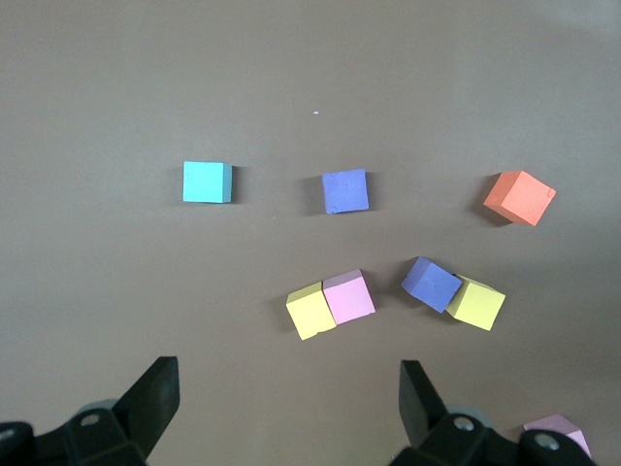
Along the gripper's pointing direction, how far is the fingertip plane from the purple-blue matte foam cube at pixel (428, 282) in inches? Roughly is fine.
16
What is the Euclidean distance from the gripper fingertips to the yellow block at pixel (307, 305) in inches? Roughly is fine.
16
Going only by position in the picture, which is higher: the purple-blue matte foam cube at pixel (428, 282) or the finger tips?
The purple-blue matte foam cube at pixel (428, 282)
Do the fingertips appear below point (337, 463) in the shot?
Nope
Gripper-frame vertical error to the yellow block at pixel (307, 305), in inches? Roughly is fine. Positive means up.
-3
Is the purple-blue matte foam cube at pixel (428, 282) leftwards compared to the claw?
Nope
